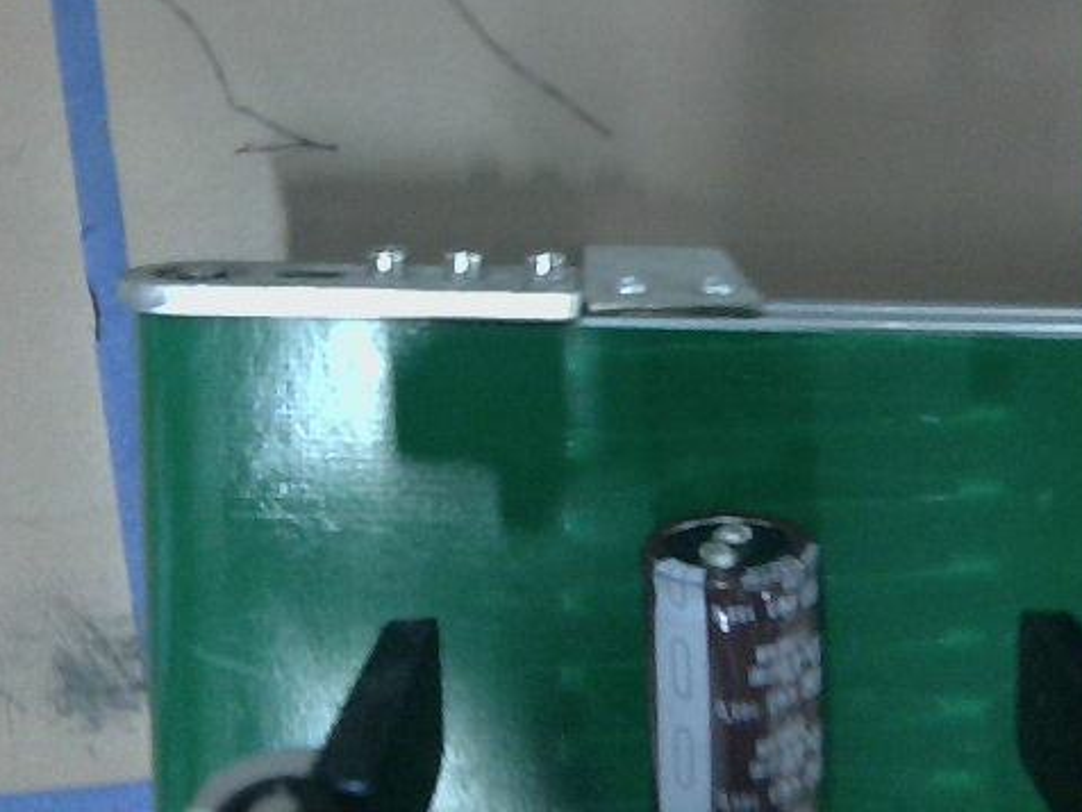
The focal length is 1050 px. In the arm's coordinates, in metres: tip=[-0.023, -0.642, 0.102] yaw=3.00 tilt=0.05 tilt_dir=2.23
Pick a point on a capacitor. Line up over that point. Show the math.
Capacitor: pixel (733, 578)
Where the gripper would land: (707, 586)
Offset right in the image ≈ 0.004 m
Offset up in the image ≈ 0.002 m
Image right, in the arm's axes = (cos(yaw), sin(yaw)) = (cos(3.00), sin(3.00)) = (-0.990, 0.141)
Image up, in the arm's axes = (-sin(yaw), cos(yaw)) = (-0.141, -0.990)
Move = offset right * image right + offset up * image up = 0.004 * (-0.990, 0.141) + 0.002 * (-0.141, -0.990) = (-0.004, -0.001) m
New position = tip + move = (-0.023, -0.642) + (-0.004, -0.001) = (-0.027, -0.643) m
Distance to move = sqrt((-0.004)^2 + (-0.001)^2) = 0.004 m
Lined up before the move (within 0.02 m)? 0.004 < 0.02, so yes
